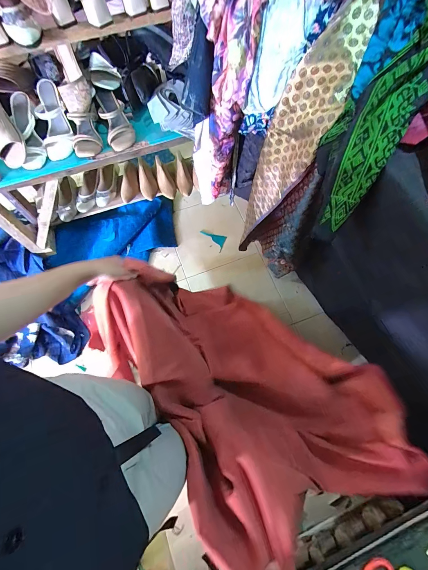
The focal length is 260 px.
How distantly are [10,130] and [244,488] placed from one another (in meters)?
1.143

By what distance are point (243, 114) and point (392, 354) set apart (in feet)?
2.399

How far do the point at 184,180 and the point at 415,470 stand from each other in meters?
1.273

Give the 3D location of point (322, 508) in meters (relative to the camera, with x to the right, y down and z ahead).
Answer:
(0.414, 0.853, 1.007)

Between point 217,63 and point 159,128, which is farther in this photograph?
point 159,128

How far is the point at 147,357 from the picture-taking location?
639 millimetres

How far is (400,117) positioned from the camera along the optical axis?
42.4 centimetres

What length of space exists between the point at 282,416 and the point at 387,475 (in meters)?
0.303

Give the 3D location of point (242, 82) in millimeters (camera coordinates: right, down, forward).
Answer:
(62, -438, 570)

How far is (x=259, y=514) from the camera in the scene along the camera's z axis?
0.447 m

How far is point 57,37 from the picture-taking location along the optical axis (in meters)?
0.675

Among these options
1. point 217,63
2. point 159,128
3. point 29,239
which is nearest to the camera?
point 217,63

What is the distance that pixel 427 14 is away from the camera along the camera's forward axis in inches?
16.52

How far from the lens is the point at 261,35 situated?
0.506m

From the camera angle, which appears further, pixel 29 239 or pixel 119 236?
pixel 119 236

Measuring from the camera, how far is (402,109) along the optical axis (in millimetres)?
423

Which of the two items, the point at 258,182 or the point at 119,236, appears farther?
the point at 119,236

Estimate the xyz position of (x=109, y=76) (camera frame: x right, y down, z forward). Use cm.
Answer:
(-33.2, -66.5, 83.9)

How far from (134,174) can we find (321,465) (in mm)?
1313

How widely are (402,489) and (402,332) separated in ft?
1.132

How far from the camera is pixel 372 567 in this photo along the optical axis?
18.20 inches

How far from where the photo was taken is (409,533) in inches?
19.15

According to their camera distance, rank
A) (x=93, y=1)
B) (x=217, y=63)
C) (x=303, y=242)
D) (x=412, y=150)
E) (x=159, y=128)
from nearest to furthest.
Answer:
(x=412, y=150) → (x=217, y=63) → (x=93, y=1) → (x=159, y=128) → (x=303, y=242)
